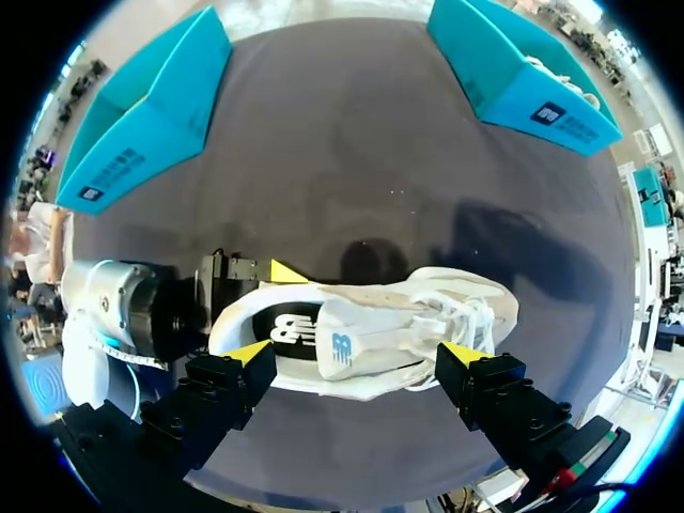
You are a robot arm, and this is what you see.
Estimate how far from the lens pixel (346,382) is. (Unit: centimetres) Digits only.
15.4

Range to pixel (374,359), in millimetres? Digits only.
158

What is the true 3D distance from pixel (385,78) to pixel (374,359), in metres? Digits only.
0.359

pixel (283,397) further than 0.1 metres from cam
yes

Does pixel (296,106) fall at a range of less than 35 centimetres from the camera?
yes

